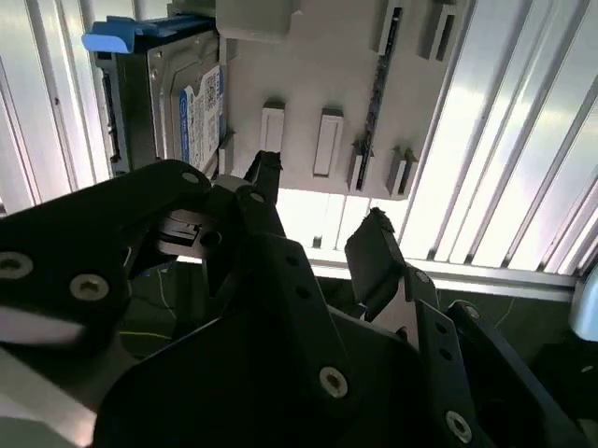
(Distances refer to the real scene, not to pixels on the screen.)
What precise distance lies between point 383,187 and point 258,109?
0.422 ft

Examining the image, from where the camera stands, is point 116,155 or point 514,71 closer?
point 116,155

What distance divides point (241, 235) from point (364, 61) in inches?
8.99

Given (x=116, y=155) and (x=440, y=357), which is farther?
(x=116, y=155)

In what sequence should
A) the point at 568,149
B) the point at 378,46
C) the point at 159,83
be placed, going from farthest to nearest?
the point at 568,149, the point at 378,46, the point at 159,83

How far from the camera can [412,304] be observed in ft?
0.33

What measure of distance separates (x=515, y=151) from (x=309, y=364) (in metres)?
0.33

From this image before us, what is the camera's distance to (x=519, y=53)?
0.920ft

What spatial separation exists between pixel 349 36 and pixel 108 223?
0.820 feet

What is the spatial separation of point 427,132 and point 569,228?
185 mm

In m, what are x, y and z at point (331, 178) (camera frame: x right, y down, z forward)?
(0.029, -0.037, 0.320)

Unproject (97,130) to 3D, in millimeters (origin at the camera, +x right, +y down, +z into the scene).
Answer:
(-175, -81, 322)

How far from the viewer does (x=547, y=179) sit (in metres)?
0.33

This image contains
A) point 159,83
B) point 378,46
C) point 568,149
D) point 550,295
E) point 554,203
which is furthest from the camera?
point 550,295

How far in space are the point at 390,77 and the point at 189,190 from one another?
23.3 cm

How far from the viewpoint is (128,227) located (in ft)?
0.26

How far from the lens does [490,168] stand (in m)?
0.33

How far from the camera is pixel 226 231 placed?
0.11 metres

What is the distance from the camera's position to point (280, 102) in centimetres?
29.5

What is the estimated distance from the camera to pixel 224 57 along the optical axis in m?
0.25

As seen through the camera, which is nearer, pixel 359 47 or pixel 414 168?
pixel 359 47

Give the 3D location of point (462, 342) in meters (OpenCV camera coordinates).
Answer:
(0.048, 0.035, 0.107)

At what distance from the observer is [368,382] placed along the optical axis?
74 mm
